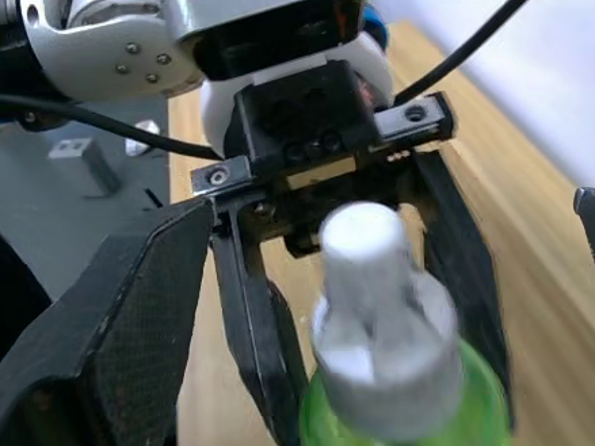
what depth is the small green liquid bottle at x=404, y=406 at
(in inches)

3.6 in.

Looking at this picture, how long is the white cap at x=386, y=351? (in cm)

4.3 cm.

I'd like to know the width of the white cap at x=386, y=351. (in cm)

2.6 cm.

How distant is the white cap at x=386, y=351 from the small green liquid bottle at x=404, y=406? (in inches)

0.4 in.

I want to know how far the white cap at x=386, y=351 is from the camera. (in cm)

9.1 cm.

